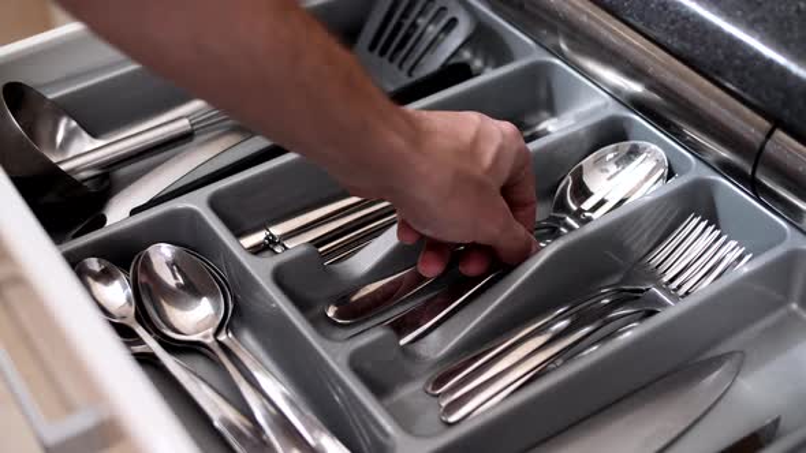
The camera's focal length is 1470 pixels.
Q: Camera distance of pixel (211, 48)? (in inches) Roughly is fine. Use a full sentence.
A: Relative to the camera, pixel (211, 48) sits at a depth of 23 inches.
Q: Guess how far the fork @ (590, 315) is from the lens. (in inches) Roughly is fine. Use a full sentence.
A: In this image, the depth of the fork @ (590, 315) is roughly 30 inches.
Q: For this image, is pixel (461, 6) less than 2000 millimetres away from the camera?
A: yes
